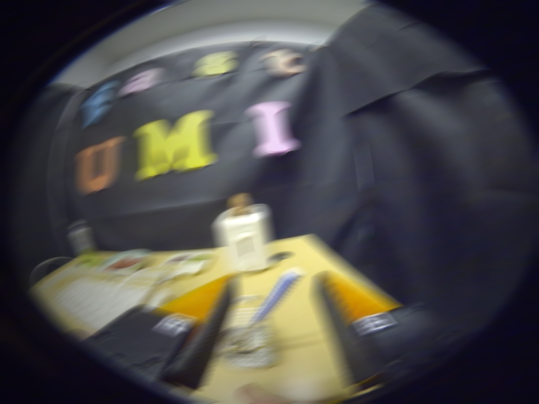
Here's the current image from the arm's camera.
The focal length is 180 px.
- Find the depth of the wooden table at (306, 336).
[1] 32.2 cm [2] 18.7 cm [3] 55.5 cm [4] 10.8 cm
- 2
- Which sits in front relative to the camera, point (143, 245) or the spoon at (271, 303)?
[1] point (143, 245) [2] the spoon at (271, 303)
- 2
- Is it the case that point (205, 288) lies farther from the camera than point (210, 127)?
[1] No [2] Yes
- 1
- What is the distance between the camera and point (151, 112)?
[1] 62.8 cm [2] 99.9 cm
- 1
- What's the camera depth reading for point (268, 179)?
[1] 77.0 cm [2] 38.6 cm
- 1
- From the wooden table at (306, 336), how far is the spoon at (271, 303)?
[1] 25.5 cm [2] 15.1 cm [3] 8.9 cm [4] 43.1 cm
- 2
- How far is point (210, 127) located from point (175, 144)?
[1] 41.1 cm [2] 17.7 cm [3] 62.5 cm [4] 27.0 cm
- 2
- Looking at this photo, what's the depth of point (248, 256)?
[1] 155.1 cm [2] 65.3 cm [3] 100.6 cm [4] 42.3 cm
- 4
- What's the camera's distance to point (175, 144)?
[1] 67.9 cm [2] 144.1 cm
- 1
